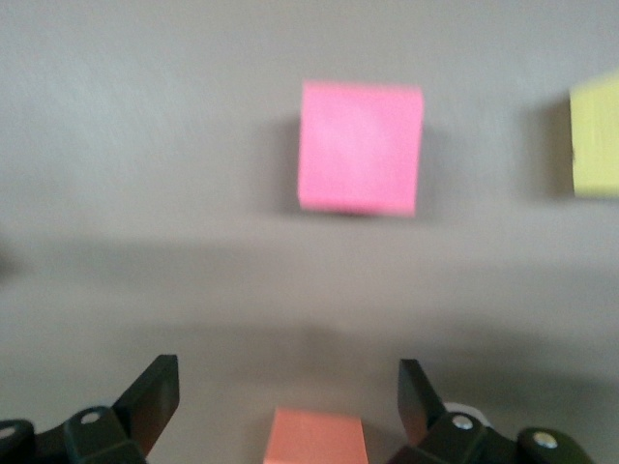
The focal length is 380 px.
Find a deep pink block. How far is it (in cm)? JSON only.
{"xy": [360, 147], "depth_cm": 18.4}
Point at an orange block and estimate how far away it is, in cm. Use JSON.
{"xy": [306, 437], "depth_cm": 23.8}
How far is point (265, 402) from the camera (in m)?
0.27
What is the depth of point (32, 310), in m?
0.27
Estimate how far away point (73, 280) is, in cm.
26.8
